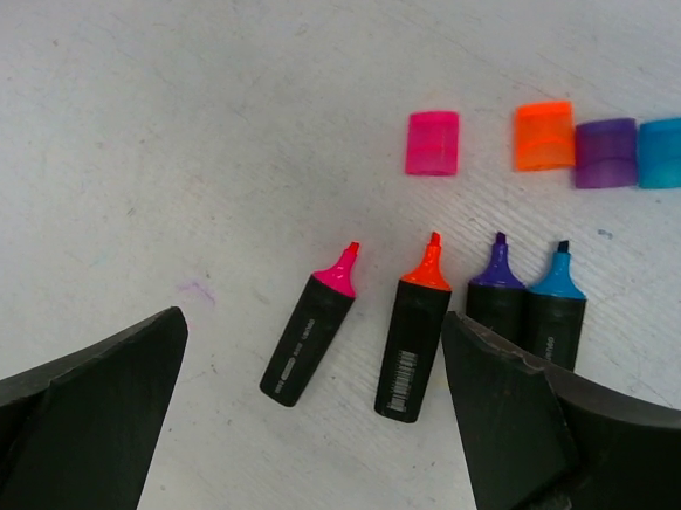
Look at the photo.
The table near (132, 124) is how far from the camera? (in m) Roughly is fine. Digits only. 0.29
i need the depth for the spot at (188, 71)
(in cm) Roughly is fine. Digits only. 28
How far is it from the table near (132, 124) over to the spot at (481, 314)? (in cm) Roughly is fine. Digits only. 24
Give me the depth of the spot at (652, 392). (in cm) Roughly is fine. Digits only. 22
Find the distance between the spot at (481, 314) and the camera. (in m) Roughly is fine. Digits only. 0.23
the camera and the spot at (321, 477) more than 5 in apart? Yes
